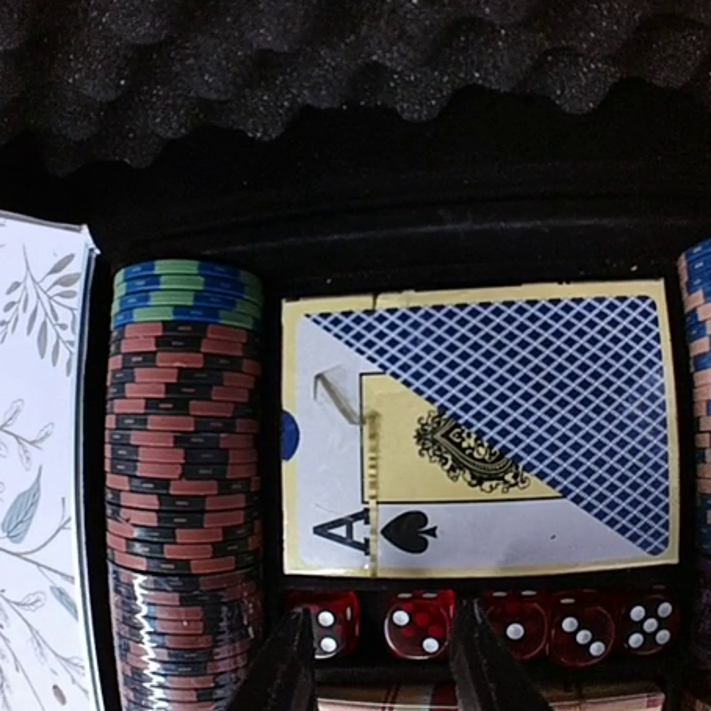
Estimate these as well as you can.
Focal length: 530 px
If the image is read out row by row starting from the top, is the red die located at (415, 619) reached before the ace-faced card deck? -> no
Suppose a fan blew on the ace-faced card deck from the side that faces away from the centre of the picture. Which way would it get pushed, left or right? -> left
